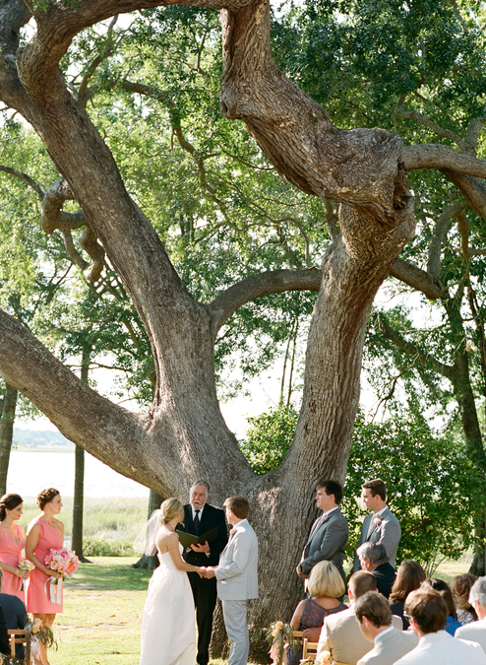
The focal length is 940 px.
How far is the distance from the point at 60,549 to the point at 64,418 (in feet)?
6.34

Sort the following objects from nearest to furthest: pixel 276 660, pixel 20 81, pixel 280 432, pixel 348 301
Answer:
pixel 276 660
pixel 348 301
pixel 20 81
pixel 280 432

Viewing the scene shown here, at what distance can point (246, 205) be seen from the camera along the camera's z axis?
656 inches

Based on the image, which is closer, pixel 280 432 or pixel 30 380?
pixel 30 380

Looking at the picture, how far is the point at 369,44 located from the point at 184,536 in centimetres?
586

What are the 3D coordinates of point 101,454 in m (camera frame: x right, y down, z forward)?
(-1.75, 1.51, 11.56)

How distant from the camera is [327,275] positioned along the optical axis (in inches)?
401

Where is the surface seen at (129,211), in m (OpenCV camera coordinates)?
(-1.42, -1.51, 11.85)

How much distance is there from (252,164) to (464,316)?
692cm

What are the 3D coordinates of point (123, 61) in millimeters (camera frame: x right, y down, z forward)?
(-1833, -4128, 14631)

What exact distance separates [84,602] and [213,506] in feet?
22.8

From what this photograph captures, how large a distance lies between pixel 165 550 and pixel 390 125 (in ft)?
19.4

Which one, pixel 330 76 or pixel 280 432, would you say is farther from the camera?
pixel 280 432

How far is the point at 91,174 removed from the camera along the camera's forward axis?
38.6 ft

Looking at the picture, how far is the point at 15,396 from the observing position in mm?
24894

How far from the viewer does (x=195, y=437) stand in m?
11.1

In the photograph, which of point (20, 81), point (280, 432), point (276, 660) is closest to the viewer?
point (276, 660)

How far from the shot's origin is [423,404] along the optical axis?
792 inches

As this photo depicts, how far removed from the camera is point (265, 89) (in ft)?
27.6

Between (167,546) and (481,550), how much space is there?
1084 centimetres

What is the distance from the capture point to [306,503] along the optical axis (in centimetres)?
1052

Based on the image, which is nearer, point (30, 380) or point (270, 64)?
point (270, 64)

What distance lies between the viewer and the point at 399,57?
10.9m
